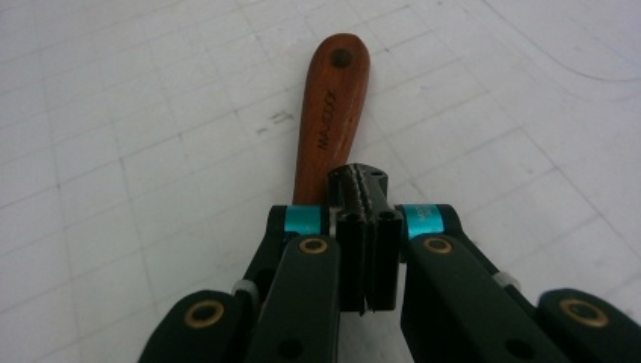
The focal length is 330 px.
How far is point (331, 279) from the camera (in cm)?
5.9
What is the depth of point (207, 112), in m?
0.135
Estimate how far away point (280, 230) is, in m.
0.081
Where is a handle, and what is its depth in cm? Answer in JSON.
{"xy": [339, 65], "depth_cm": 10.6}
